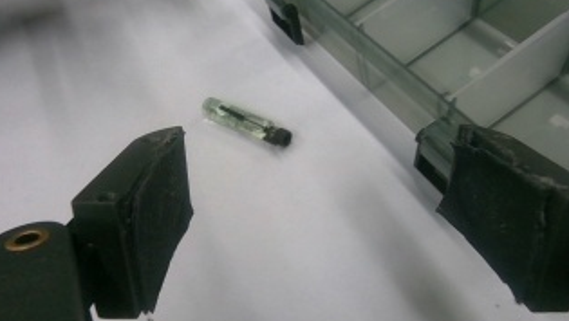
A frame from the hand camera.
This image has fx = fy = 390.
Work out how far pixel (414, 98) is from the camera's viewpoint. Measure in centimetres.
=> ~13.5 cm
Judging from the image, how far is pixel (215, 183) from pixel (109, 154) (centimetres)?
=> ~7.2 cm
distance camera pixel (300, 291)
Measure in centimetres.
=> ~15.0 cm
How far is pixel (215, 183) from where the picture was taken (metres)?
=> ~0.185 m
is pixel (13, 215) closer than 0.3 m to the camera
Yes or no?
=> yes
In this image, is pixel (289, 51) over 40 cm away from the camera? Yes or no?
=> no
